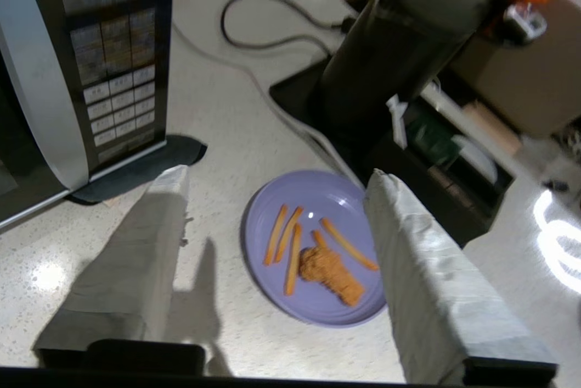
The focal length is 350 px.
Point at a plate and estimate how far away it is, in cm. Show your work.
Pixel: (314, 190)
Edge pixels: (294, 171), (325, 325)
Size in pixels = sqrt((325 - 294)^2 + (325 - 171)^2) = 157 px
Real size: about 17.3 cm
Depth = focal length * real size / size in pixels = 350 * 17.3 / 157 = 38.6 cm
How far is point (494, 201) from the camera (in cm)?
39.3
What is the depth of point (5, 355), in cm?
30.9
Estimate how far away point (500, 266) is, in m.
0.447
